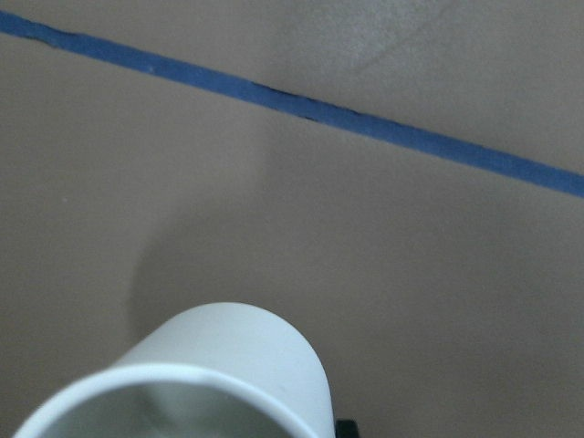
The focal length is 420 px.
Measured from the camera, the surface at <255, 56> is 19.5 centimeters away.
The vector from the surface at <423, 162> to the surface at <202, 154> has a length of 10.2 centimeters.
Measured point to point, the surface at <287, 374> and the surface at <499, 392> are 11.9 centimeters apart.
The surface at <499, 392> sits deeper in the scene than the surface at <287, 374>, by 6.2 centimeters.
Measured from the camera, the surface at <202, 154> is 19.5 centimeters away.
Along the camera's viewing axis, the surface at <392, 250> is 19.3 centimeters out.
